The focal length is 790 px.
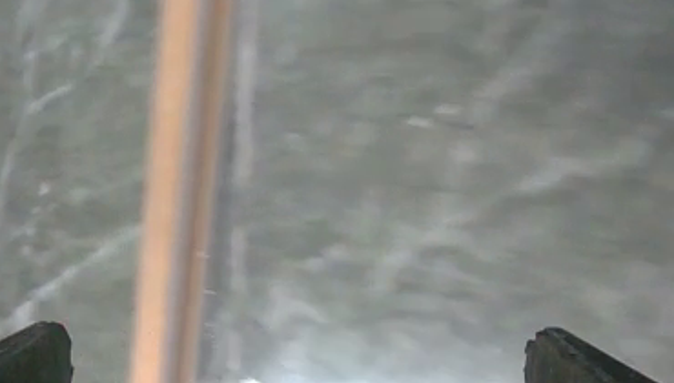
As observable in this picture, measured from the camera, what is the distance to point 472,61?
0.869ft

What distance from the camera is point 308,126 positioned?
0.954 ft

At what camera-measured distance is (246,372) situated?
1.009 feet

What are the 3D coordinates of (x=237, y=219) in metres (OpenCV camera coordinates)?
(-0.039, 0.011, 0.305)

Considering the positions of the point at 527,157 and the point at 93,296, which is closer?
the point at 527,157

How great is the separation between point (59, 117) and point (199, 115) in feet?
0.240

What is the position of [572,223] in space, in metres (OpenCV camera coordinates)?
(0.075, 0.010, 0.254)

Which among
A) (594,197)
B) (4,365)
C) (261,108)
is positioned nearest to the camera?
(4,365)

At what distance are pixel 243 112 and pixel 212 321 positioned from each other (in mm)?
84

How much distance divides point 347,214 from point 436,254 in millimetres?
36

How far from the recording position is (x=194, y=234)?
0.315m

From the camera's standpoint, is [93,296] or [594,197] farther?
[93,296]

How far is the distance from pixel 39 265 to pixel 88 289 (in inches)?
1.14

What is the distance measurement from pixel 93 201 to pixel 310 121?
107 millimetres

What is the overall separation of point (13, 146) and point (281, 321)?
0.492 feet

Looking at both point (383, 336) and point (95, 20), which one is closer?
point (383, 336)

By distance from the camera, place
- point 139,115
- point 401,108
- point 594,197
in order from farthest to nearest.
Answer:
1. point 139,115
2. point 401,108
3. point 594,197

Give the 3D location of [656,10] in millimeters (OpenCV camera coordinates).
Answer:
(96, -54, 241)

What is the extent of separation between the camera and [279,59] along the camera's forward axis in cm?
29.4

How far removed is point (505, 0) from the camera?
26.0 cm

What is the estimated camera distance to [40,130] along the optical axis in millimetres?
344

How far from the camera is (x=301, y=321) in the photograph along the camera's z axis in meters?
0.296

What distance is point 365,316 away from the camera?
285 millimetres
